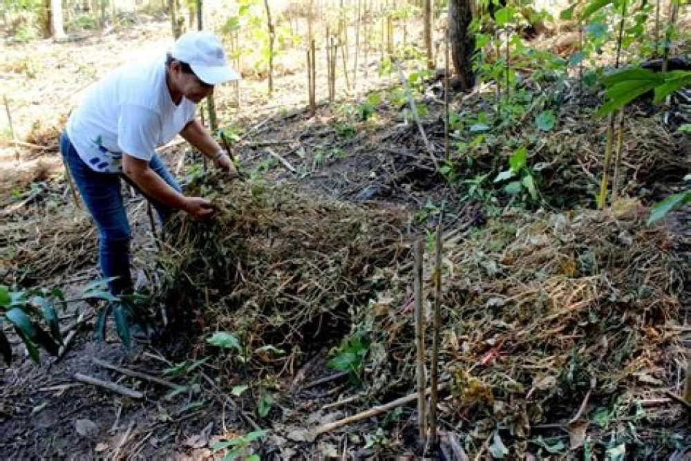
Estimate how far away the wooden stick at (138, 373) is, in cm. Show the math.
Edges: (92, 360), (184, 388)
Real span ≈ 39.5 cm
Apparent span = √((184 − 92)² + (388 − 360)²) = 96 px
Focal length ≈ 590 px
Depth = focal length × real span / apparent span = 590 × 39.5 / 96 = 242.8 cm
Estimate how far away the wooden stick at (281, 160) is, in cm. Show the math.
Edges: (266, 147), (296, 172)
Real span ≈ 29.1 cm
Apparent span = √((296 − 266)² + (172 − 147)²) = 39 px
Depth = focal length × real span / apparent span = 590 × 29.1 / 39 = 440.2 cm
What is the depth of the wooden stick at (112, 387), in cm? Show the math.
Edges: (73, 374), (143, 397)
Real span ≈ 29.7 cm
Apparent span = √((143 − 73)² + (397 − 374)²) = 74 px
Depth = focal length × real span / apparent span = 590 × 29.7 / 74 = 236.8 cm
